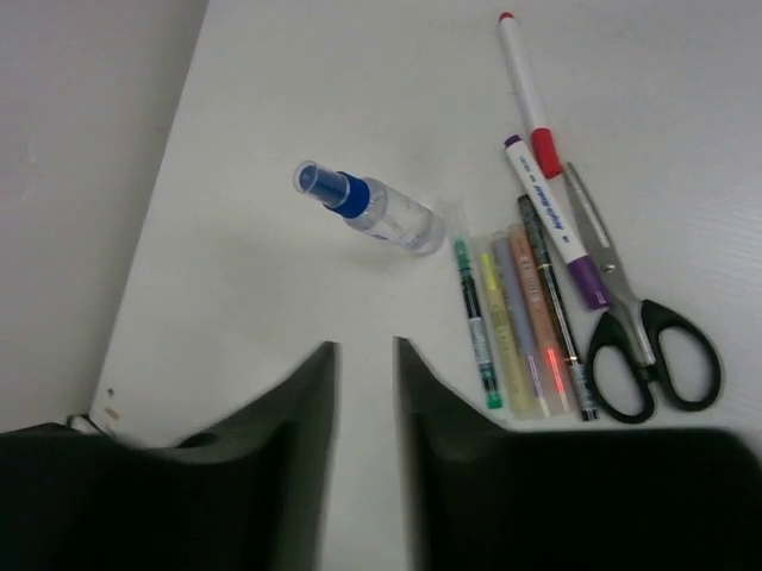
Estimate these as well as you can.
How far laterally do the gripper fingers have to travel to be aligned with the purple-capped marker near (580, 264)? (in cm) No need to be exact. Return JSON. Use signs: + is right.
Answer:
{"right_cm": 12}
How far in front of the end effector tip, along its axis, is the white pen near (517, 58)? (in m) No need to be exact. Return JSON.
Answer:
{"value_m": 0.24}
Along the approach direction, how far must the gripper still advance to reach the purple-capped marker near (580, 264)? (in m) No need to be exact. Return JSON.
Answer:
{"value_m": 0.10}
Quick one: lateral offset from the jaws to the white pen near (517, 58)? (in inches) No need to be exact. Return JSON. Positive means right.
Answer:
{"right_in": 4}
